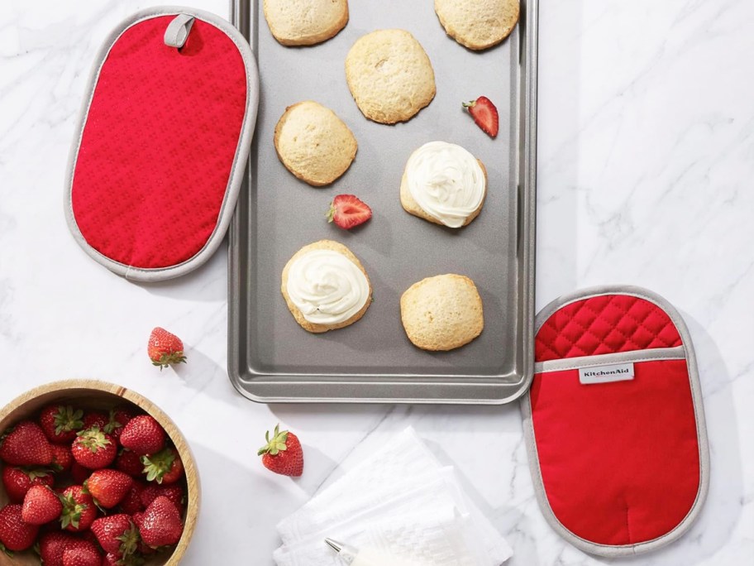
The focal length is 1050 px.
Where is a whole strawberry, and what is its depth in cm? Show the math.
Pixel: (283, 453)
Opposite edges: (268, 430), (297, 477)
Size in the image = √((297 − 268)² + (477 − 430)²) = 55 px
Actual size ≈ 5.0 cm
Depth = focal length × actual size ÷ size in the image = 1050 × 5.0 ÷ 55 = 95.5 cm
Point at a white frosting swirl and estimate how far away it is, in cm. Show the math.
Pixel: (446, 182)
Opposite edges: (421, 146), (470, 215)
Size in the image = √((470 − 421)² + (215 − 146)²) = 85 px
Actual size ≈ 7.6 cm
Depth = focal length × actual size ÷ size in the image = 1050 × 7.6 ÷ 85 = 93.9 cm
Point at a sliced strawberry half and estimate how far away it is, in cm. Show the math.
Pixel: (348, 211)
Opposite edges: (327, 211), (371, 213)
Size in the image = √((371 − 327)² + (213 − 211)²) = 44 px
Actual size ≈ 4.0 cm
Depth = focal length × actual size ÷ size in the image = 1050 × 4.0 ÷ 44 = 95.5 cm
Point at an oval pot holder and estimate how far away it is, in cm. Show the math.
Pixel: (162, 143)
Opposite edges: (130, 277), (192, 9)
Size in the image = √((192 − 130)² + (277 − 9)²) = 275 px
Actual size ≈ 25.3 cm
Depth = focal length × actual size ÷ size in the image = 1050 × 25.3 ÷ 275 = 96.6 cm
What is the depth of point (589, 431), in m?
0.980
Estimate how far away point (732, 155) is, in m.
0.996
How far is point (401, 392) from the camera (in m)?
0.966
